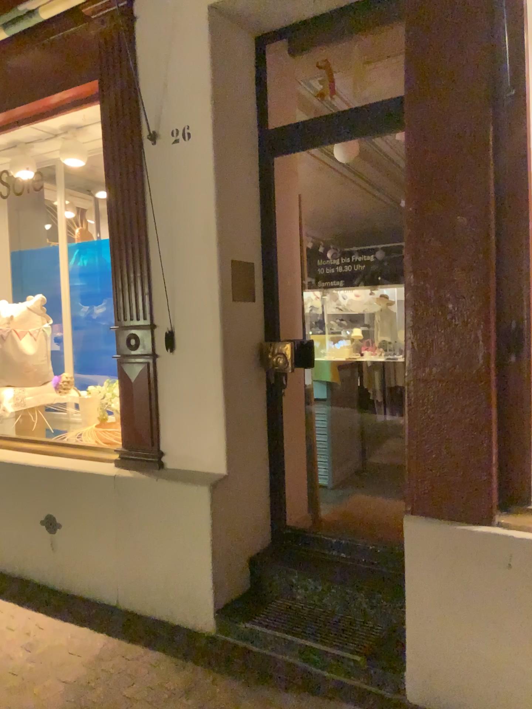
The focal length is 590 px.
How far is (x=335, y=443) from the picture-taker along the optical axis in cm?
473

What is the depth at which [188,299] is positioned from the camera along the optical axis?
2.89 m

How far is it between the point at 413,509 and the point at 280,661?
0.89 m

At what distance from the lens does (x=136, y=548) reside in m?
2.98

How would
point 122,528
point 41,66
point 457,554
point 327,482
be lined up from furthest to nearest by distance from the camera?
point 327,482 → point 41,66 → point 122,528 → point 457,554

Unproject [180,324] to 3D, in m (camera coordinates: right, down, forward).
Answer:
(-0.42, -0.11, 2.92)

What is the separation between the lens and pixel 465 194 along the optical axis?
2092 mm

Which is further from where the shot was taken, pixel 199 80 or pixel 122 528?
pixel 122 528

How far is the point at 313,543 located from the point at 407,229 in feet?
5.61

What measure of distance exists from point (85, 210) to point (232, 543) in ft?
9.54

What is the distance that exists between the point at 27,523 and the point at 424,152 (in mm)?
2921

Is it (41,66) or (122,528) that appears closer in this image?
(122,528)

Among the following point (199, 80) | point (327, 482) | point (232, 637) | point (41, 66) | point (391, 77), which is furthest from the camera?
point (327, 482)

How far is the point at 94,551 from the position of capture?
3.15 metres

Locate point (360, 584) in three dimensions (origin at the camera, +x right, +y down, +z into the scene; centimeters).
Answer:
(43, 108, 269)

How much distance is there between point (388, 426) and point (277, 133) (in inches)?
109

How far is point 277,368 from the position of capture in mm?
3072

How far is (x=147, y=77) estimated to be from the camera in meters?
2.95

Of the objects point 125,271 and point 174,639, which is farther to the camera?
point 125,271

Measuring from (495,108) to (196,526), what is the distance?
213 centimetres

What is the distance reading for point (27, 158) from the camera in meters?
4.27

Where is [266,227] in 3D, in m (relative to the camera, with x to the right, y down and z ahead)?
(0.01, -0.62, 3.08)

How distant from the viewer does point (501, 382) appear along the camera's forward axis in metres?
2.04
